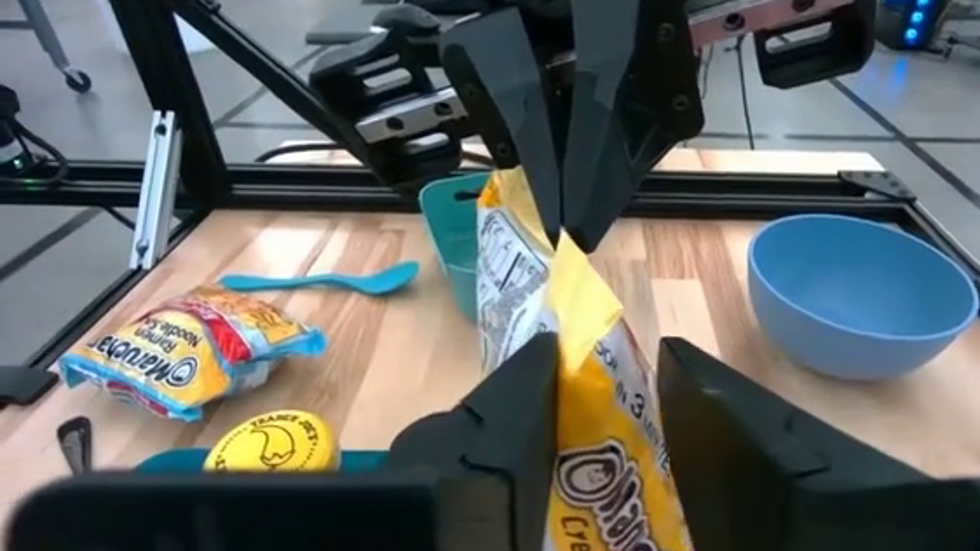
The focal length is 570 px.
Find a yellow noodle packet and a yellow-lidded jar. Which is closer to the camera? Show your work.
Yellow noodle packet: pixel (618, 532), depth ~ 10.3 cm
Yellow-lidded jar: pixel (285, 442), depth ~ 23.0 cm
Compare the depths: 10.3 < 23.0
Closer: yellow noodle packet
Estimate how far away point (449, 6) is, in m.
1.037
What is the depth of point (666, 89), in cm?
17.5
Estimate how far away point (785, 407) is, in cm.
7.4
